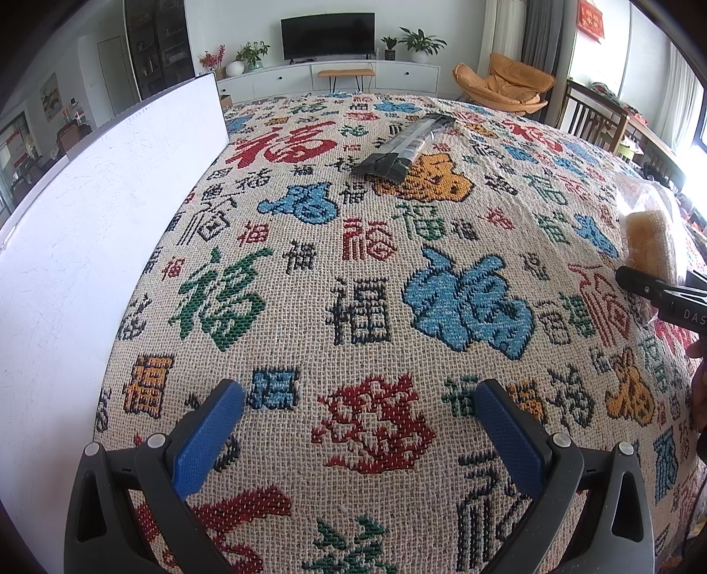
Along the camera's viewing axis, point (371, 479) is 9.0 centimetres out.
In this photo, of point (288, 390) and point (346, 187), the more distant one is point (346, 187).
In this photo, of point (487, 345) and point (402, 478), the one closer to the camera is point (402, 478).
Of point (508, 513) and point (489, 255), the one sitting further away is point (489, 255).
From point (402, 478) to point (371, 479) it is 1.2 centimetres.
